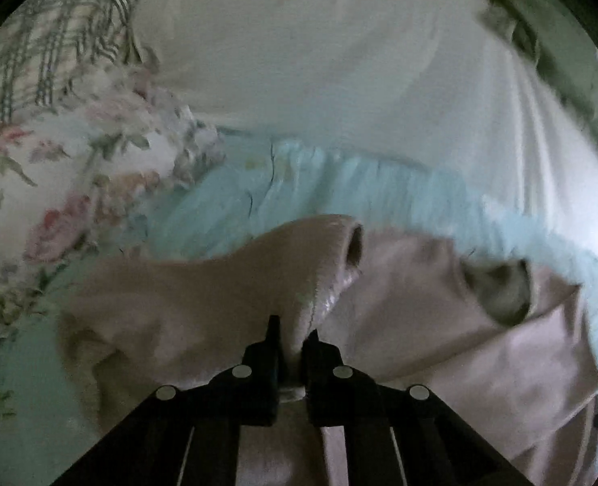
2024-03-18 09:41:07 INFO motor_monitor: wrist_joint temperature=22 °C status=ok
quick check: the point at (449, 82) or the sweater at pixel (224, 287) closer to cam? Between the point at (449, 82) and the sweater at pixel (224, 287), the lens is nearest to the sweater at pixel (224, 287).
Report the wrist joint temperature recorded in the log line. 22 °C
Which is nearer to the camera, would you say: the point at (371, 354) or the point at (487, 164)? In the depth comparison of the point at (371, 354) and the point at (487, 164), the closer one is the point at (371, 354).
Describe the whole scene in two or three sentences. A black two-jawed gripper is pinching a fold of a dusty pinkish-brown garment, which looks like a long-sleeved top. The garment lies on a light blue cloth, with floral and checked fabrics at the left and a large pale cloth behind. The lighting is rather dim.
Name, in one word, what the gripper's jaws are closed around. Fabric
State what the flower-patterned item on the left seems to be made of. Soft woven fabric
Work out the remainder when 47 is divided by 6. 5
The point at (436, 387) — depth? The point at (436, 387) is at a depth of 5.9 in.
